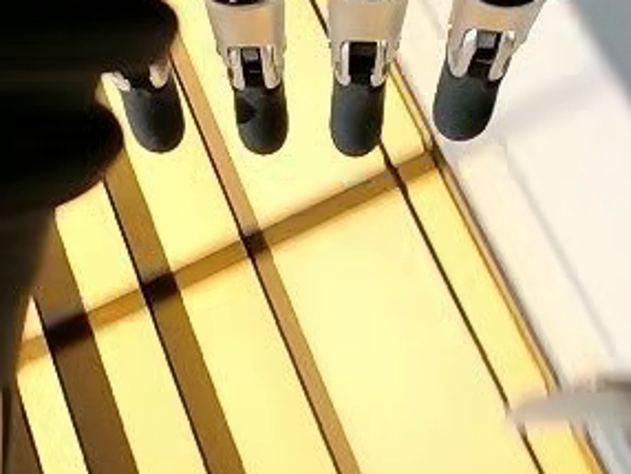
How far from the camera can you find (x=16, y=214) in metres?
0.059

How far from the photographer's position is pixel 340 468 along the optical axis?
84.9 centimetres

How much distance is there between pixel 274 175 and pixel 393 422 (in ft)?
1.145

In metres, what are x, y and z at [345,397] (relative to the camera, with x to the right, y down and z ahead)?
(0.037, 0.202, 0.861)

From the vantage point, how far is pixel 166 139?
0.179 metres

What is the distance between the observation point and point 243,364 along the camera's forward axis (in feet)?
2.928

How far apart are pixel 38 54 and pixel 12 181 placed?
1.0cm

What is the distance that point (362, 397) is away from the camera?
0.856m

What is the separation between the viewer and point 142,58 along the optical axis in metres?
0.066

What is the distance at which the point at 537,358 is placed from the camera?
814 mm

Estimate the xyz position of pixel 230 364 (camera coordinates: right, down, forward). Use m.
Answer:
(-0.111, 0.168, 0.897)

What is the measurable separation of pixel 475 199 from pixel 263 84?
61.8 cm

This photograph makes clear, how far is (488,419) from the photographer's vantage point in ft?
2.690

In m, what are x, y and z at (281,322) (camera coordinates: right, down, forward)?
(-0.044, 0.112, 0.894)

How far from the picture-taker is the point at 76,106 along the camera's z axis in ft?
0.206
